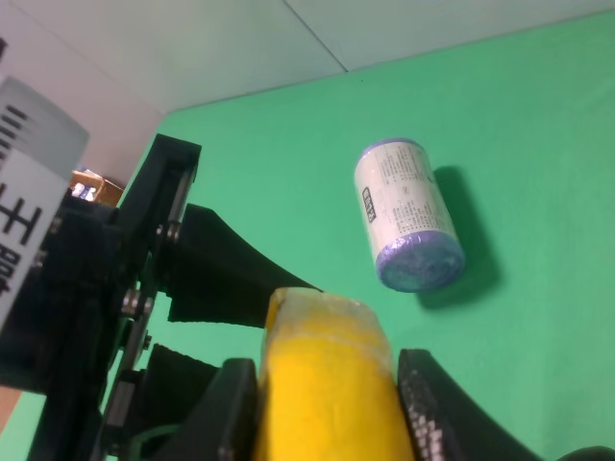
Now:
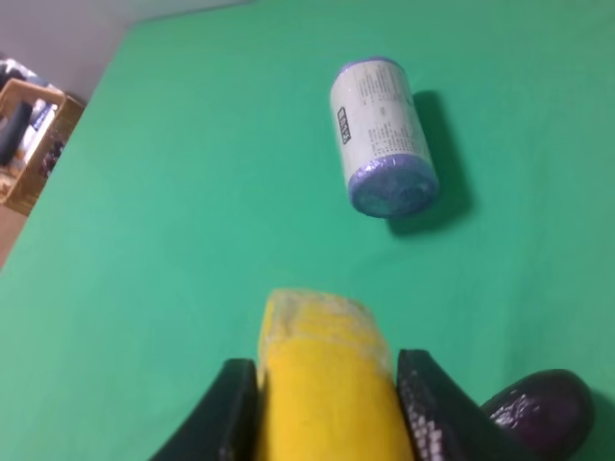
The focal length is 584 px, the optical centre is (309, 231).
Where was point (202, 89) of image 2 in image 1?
[232, 172]
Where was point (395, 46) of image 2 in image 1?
[414, 125]
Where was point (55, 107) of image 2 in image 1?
[93, 190]
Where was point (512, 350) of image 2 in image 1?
[551, 425]
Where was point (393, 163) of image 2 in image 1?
[418, 240]
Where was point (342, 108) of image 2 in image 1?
[366, 188]
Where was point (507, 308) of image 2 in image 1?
[543, 382]
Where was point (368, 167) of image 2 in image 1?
[394, 245]
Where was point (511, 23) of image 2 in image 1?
[525, 100]
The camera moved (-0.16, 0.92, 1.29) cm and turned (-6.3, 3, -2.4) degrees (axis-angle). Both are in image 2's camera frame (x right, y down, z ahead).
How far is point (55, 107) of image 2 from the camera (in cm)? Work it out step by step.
In image 1: (93, 190)
Lens distortion: small
Without the rotation = (93, 190) rotated by (6.3, -3, 2.4) degrees = (57, 113)
Disparity in y = 113 - 107 = 6 px, too small to triangulate
Estimated depth ≈ 147.1 cm
